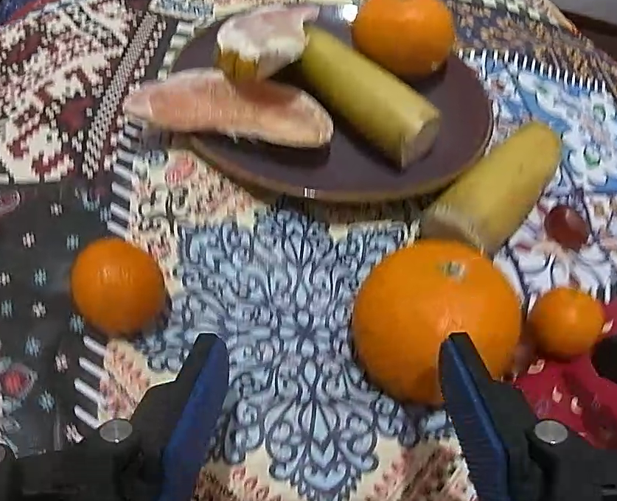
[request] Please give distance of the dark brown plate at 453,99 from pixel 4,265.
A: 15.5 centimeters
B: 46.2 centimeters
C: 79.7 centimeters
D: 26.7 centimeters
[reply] D
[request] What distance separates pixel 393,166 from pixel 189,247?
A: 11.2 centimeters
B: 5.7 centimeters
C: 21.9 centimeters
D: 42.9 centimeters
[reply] A
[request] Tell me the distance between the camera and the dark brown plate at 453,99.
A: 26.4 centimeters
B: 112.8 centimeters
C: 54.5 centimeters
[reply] A
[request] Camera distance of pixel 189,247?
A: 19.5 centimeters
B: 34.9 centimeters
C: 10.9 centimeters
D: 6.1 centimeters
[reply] A
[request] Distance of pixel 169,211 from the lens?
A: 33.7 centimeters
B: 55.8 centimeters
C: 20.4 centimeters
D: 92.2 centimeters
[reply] C
